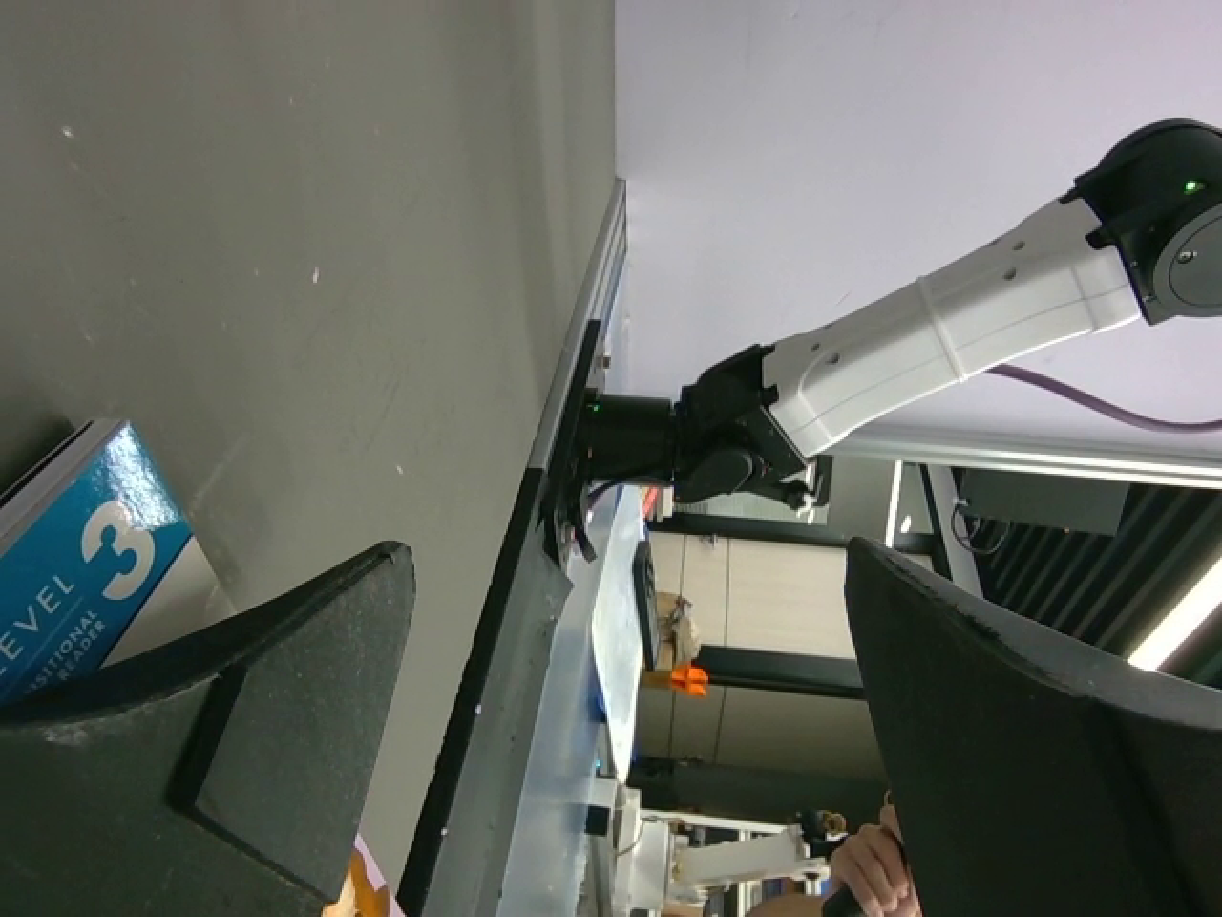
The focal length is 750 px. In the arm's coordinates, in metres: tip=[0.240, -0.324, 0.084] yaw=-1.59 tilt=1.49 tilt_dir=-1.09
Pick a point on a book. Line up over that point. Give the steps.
Book: at (107, 577)
Going straight down, the gripper lands at: (278, 539)
Offset right in the picture ≈ -0.052 m
Offset up in the picture ≈ 0.022 m, after correcting for the viewing angle (in raw pixels, the point is below the landing spot)
Picture right, in the arm's axes = (cos(yaw), sin(yaw)) = (cos(-1.59), sin(-1.59)) = (-0.019, -1.000)
Picture up, in the arm's axes = (-sin(yaw), cos(yaw)) = (1.000, -0.019)
Move = offset right × picture right + offset up × picture up = -0.052 × (-0.019, -1.000) + 0.022 × (1.000, -0.019) = (0.023, 0.052) m
Target = tip + move = (0.240, -0.324) + (0.023, 0.052) = (0.263, -0.272) m
Length of the move = √(0.023² + 0.052²) = 0.057 m
Lined up already (within 0.02 m)? 0.057 ≥ 0.02, so no
